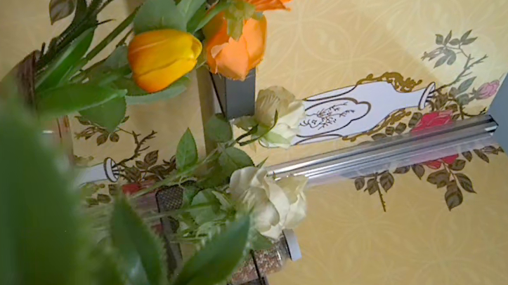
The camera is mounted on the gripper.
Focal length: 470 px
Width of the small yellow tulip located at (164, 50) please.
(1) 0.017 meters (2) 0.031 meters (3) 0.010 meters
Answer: 2
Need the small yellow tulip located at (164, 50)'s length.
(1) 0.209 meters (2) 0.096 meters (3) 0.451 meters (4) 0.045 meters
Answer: 4
